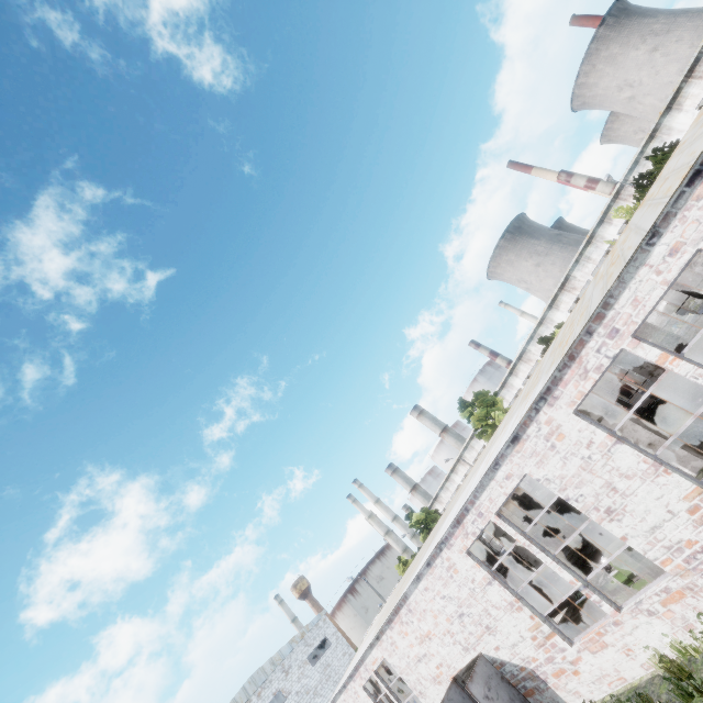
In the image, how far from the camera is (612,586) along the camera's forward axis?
364 inches

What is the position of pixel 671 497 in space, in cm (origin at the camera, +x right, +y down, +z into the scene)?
(627, 285, 689)

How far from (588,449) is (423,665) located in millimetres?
11449

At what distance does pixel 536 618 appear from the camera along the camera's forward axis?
956 cm

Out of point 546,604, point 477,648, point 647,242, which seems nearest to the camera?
point 647,242

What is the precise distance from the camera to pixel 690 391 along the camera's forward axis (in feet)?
43.2

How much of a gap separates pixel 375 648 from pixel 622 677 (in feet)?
32.7

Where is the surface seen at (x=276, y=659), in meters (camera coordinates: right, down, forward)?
(-7.80, 31.94, 36.44)

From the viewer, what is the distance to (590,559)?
14.9 m

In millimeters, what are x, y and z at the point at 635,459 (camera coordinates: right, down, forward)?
(5756, 2193, 7125)

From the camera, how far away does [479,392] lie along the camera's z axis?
27.5 m

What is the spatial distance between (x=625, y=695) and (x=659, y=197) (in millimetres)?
11206

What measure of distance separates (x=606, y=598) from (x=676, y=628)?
1207mm

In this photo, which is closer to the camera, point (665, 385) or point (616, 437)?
point (616, 437)

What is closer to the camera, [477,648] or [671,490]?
[671,490]

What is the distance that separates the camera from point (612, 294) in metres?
6.69

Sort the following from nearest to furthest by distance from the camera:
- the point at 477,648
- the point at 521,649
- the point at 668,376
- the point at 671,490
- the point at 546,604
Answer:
1. the point at 671,490
2. the point at 521,649
3. the point at 477,648
4. the point at 668,376
5. the point at 546,604

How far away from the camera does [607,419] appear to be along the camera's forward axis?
9906 mm

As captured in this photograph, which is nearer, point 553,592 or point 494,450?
point 494,450

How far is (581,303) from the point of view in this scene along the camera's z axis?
408 inches

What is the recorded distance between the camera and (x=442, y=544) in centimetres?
1110

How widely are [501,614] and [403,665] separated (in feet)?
21.5

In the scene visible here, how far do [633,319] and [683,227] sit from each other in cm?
164
